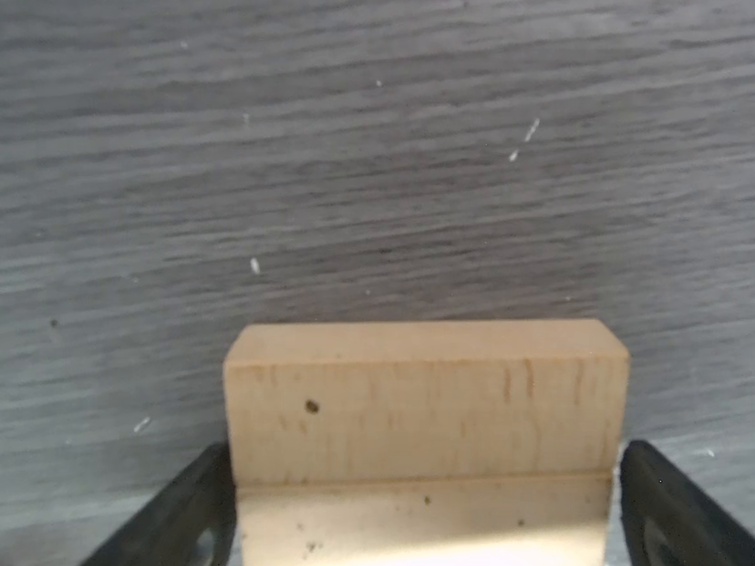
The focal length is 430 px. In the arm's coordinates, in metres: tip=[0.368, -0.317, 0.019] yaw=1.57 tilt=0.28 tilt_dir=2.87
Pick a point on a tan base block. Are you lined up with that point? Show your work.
Tan base block: at (419, 422)
Spot straight below the gripper: (417, 474)
Gap right in the image ≈ -0.001 m
Gap up in the image ≈ 0.018 m
Image right, in the arm's axes = (cos(yaw), sin(yaw)) = (cos(1.57), sin(1.57)) = (0.001, 1.000)
Image up, in the arm's axes = (-sin(yaw), cos(yaw)) = (-1.000, 0.001)
Move = gap right · image right + gap up · image up = -0.001 · (0.001, 1.000) + 0.018 · (-1.000, 0.001) = (-0.018, -0.001) m
Target = tip + move = (0.368, -0.317) + (-0.018, -0.001) = (0.350, -0.318) m
Distance to move = √((-0.018)² + (-0.001)²) = 0.018 m
Lined up (within 0.02 m)? 0.018 < 0.02, so yes
